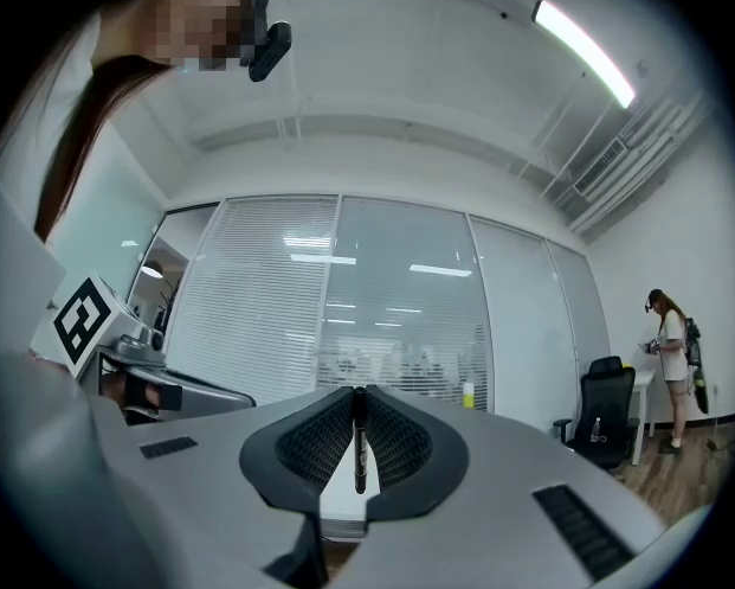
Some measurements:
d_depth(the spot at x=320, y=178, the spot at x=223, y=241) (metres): 0.244
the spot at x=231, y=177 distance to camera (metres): 1.311
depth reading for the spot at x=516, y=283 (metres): 1.163
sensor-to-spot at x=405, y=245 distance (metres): 1.190
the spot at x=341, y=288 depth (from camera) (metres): 1.045
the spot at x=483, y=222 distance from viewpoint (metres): 1.366
